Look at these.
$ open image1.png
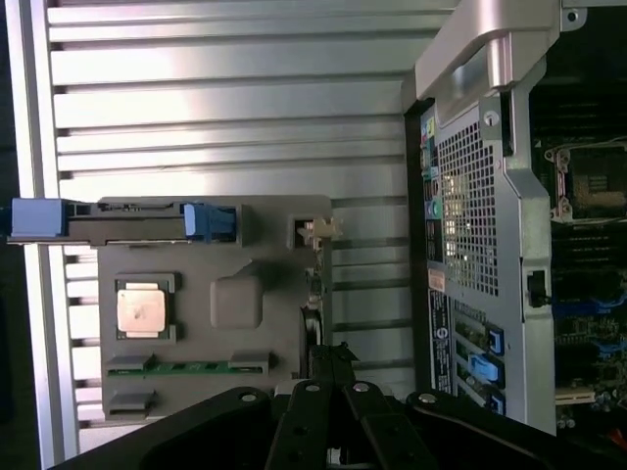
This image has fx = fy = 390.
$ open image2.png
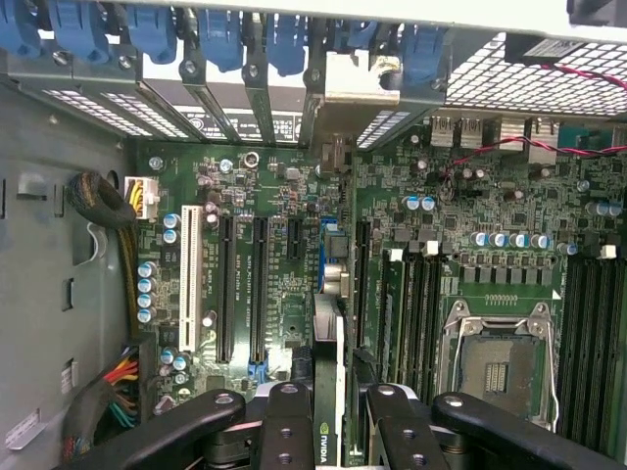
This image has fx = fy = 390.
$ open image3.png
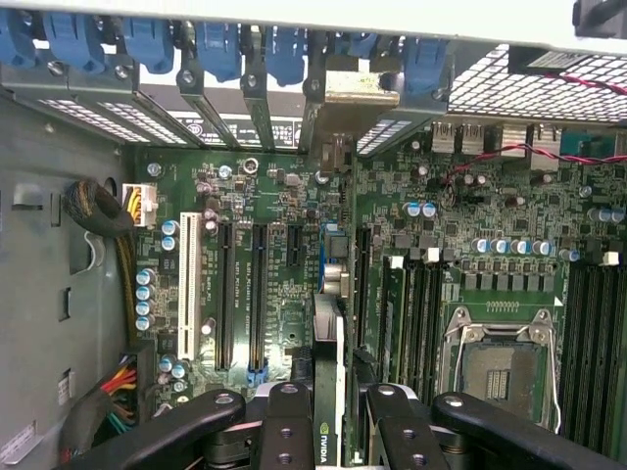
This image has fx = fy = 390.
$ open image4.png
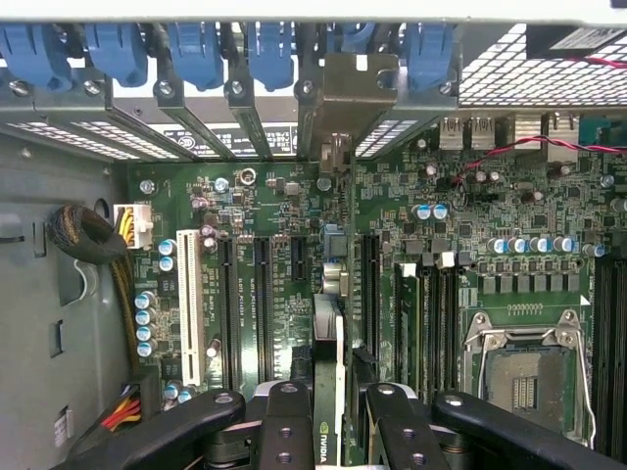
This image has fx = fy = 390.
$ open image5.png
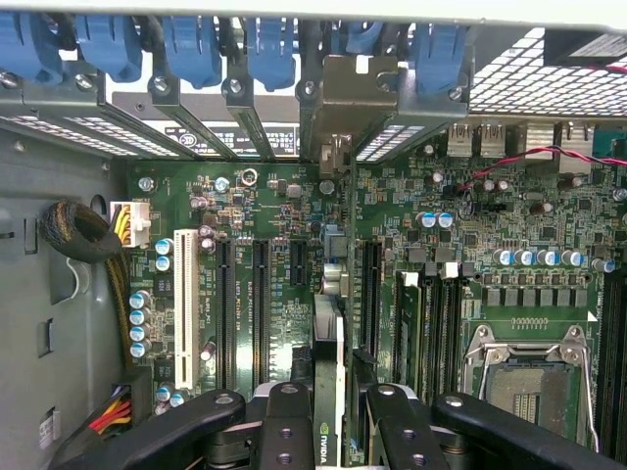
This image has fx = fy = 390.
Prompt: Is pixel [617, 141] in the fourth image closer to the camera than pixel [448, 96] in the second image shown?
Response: No.

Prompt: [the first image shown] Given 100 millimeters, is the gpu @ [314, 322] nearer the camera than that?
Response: No.

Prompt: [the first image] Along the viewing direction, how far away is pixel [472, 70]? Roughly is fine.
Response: 249 millimeters.

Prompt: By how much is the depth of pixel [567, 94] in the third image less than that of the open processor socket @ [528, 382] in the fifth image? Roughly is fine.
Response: 62 millimeters.

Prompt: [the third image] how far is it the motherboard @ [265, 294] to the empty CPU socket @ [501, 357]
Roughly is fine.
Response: 158 millimeters.

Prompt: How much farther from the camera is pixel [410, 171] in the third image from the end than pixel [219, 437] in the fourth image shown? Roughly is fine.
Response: 150 millimeters.

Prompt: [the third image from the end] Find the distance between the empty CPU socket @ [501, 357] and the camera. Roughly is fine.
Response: 249 millimeters.

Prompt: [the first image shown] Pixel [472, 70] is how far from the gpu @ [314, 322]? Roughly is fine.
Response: 206 millimeters.

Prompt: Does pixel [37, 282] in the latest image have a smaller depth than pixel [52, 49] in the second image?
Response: No.

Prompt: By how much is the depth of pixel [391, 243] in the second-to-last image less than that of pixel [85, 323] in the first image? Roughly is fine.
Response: 140 millimeters.

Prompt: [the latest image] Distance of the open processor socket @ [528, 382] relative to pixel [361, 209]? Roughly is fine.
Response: 143 millimeters.

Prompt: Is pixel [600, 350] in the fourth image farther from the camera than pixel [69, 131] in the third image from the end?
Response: Yes.

